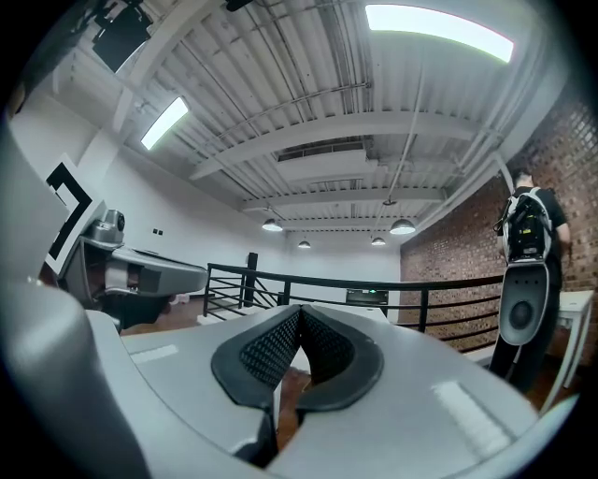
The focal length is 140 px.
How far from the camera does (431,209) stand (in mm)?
3030

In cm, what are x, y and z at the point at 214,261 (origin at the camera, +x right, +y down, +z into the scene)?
(-239.0, 69.3, 355.2)

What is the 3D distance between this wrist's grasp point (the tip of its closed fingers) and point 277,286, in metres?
6.058

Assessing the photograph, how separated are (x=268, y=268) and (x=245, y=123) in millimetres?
5157

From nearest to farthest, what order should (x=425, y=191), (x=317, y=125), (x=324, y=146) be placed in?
(x=317, y=125) → (x=324, y=146) → (x=425, y=191)

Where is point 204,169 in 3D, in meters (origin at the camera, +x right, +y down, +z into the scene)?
(-1.964, -1.365, 2.404)

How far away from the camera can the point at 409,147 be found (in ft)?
5.681

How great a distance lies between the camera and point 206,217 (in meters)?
3.304

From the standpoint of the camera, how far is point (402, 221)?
2.412m

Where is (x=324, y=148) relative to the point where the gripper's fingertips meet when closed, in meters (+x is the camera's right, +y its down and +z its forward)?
(0.380, -1.408, 1.841)

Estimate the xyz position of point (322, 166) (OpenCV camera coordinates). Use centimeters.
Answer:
(36.6, -115.0, 215.0)

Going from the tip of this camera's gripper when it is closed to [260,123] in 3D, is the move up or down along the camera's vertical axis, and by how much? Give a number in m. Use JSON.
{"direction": "up", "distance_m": 1.757}

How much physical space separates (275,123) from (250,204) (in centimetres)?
285.5

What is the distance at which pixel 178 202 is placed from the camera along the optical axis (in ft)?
8.569

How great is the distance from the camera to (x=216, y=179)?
3.247 meters

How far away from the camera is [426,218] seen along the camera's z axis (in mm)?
3279

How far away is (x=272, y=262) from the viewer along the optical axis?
6.004m

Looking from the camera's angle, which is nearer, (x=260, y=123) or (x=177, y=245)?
(x=260, y=123)

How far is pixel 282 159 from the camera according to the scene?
2165 mm

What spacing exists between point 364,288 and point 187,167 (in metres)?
4.067

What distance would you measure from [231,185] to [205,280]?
4.154 meters

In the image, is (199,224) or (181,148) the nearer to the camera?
(181,148)

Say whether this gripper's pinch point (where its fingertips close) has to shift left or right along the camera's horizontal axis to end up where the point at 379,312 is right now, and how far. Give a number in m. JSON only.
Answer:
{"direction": "right", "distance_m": 0.632}

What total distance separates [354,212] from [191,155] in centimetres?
483.1

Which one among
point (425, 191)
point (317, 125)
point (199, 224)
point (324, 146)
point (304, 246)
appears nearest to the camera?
point (317, 125)

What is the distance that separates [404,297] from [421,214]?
3.432m

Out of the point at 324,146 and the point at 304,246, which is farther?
the point at 304,246
